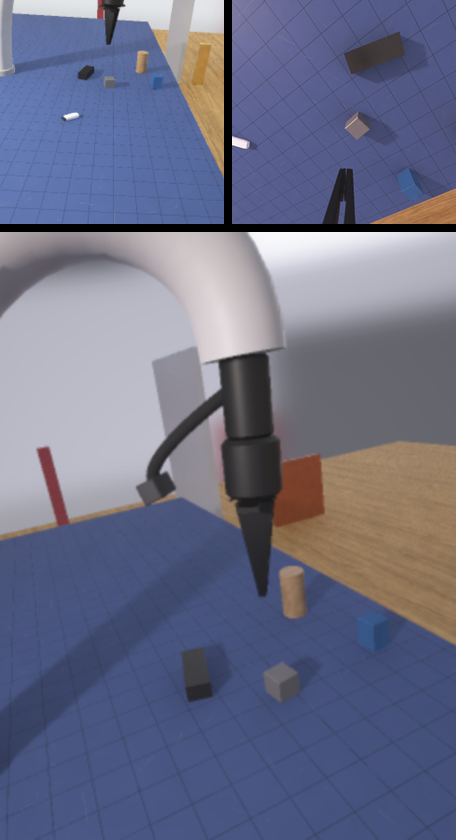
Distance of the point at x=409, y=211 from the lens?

136.8 centimetres

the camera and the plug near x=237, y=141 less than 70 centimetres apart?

yes

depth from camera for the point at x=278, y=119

28.2 centimetres

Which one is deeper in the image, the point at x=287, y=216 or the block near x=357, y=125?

the point at x=287, y=216

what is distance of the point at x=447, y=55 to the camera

21.0 centimetres

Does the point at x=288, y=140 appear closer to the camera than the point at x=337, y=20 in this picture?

no

